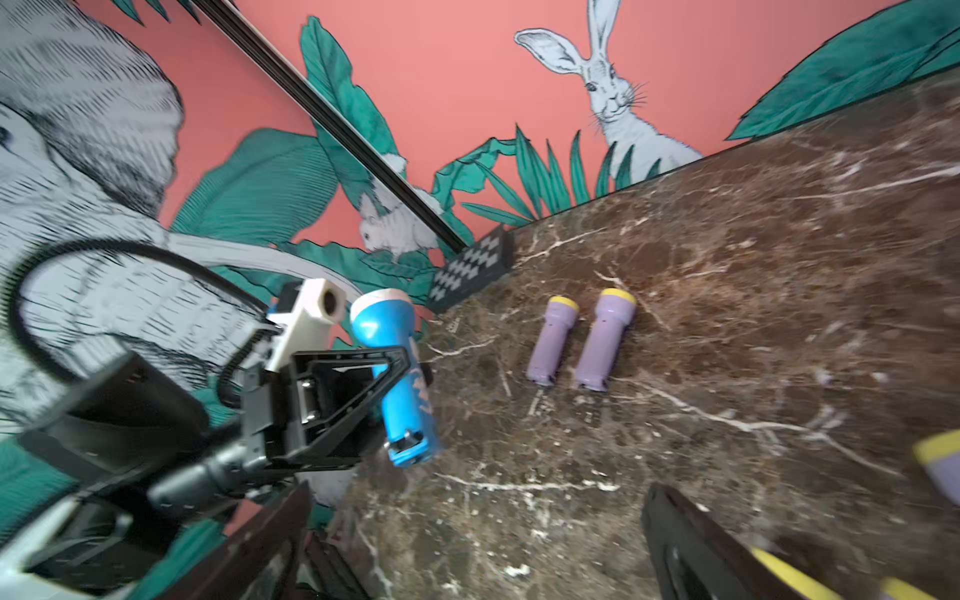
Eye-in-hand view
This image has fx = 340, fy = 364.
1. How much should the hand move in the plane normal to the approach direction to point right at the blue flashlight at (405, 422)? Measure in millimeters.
45 millimeters to the left, then 63 millimeters down
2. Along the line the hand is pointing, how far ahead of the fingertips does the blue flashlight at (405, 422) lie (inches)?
3.7 inches
